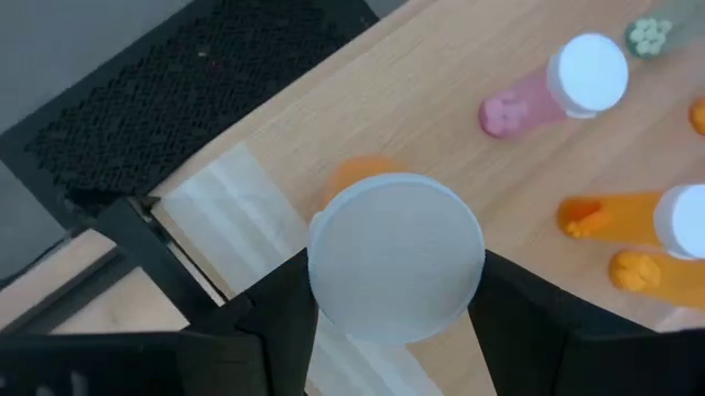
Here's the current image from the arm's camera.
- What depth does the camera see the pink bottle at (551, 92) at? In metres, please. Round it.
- about 0.12 metres
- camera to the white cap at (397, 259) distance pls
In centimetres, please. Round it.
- about 9 centimetres
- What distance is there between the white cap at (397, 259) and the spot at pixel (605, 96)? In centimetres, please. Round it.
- about 9 centimetres
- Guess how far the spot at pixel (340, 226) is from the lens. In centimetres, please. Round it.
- about 9 centimetres
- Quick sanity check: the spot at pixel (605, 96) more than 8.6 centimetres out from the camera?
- yes
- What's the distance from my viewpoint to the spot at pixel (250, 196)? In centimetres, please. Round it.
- about 16 centimetres
